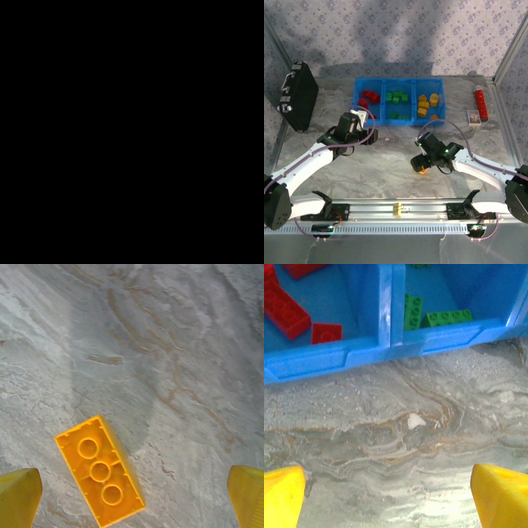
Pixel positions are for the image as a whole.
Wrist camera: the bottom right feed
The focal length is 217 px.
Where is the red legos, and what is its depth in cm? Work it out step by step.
Location: (279, 307)
Endpoints: (269, 319), (290, 297)
Size in the image = √((290 - 269)² + (319 - 297)²) = 30 px
Real size ≈ 3.3 cm
Distance = focal length · real size / size in the image = 217 · 3.3 / 30 = 23.9 cm
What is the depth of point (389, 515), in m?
0.212
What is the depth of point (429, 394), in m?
0.262
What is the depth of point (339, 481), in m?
0.213
